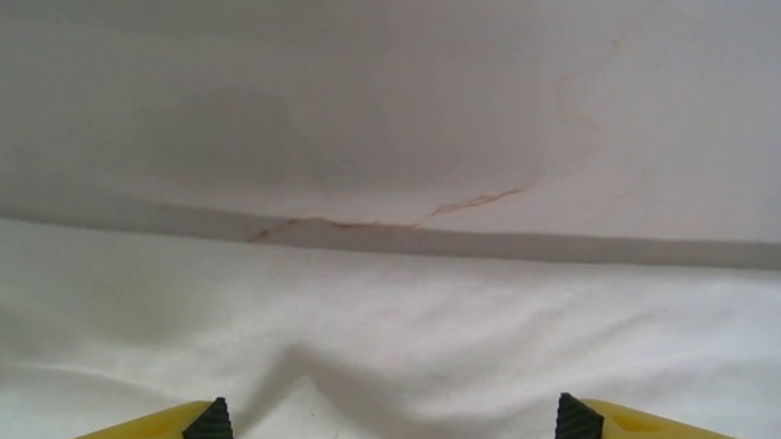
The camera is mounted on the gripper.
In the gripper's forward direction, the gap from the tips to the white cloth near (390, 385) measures 3.7 cm.
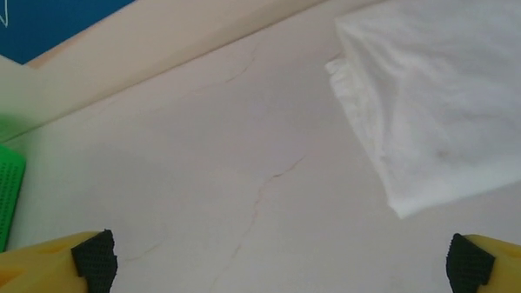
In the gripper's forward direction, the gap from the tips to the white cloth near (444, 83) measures 28.5 cm.
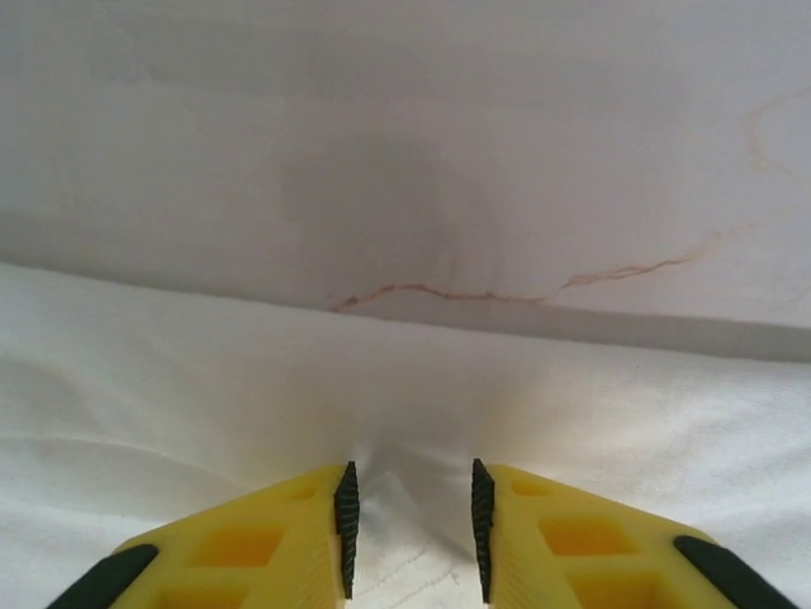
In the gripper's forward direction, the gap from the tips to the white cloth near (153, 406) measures 0.9 cm.
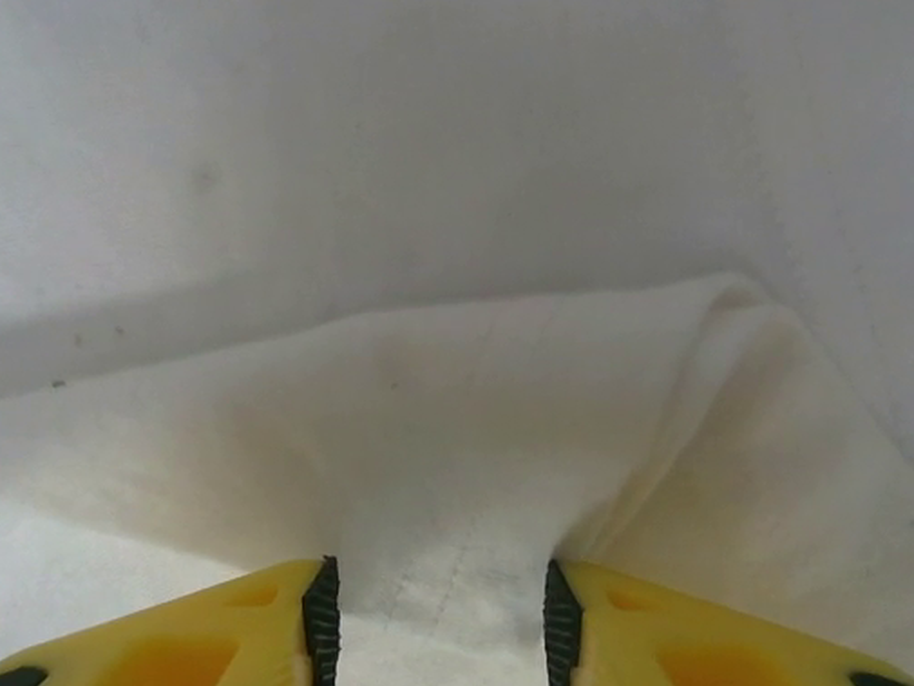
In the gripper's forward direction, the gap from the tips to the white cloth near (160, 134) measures 2.2 cm.
